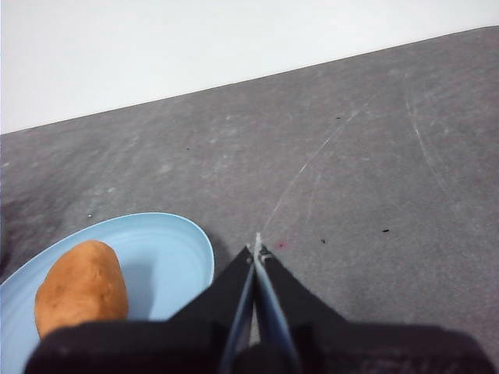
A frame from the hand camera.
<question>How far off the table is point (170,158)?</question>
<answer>It's 0.000 m up.</answer>
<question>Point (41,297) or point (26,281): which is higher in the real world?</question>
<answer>It's point (41,297).</answer>
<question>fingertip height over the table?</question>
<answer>The tips are 0.122 m up.</answer>
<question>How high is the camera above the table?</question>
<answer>It's 0.215 m up.</answer>
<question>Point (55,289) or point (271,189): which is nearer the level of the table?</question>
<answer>It's point (271,189).</answer>
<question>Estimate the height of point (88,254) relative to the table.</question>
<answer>Its height is 0.059 m.</answer>
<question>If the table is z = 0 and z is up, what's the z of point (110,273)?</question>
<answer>It's 0.046 m up.</answer>
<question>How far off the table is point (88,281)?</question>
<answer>Its height is 0.055 m.</answer>
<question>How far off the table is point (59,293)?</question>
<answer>Its height is 0.056 m.</answer>
